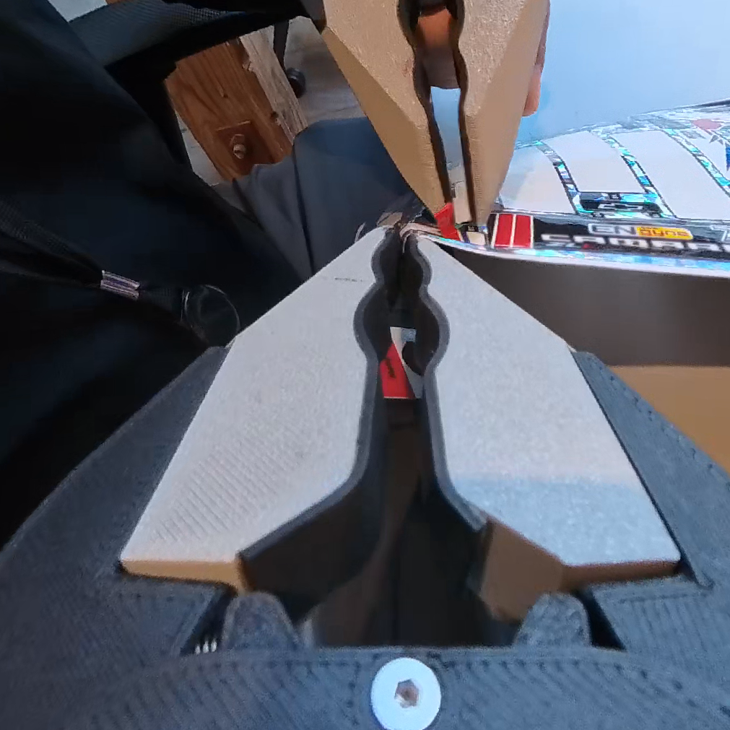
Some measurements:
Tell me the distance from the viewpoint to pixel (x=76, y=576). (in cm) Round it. 7 cm
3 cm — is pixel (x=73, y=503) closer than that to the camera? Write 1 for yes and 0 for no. 0
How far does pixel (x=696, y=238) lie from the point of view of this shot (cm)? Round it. 15 cm
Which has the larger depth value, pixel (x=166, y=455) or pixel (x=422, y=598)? pixel (x=422, y=598)
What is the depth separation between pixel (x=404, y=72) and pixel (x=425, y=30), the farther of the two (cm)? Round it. 5 cm
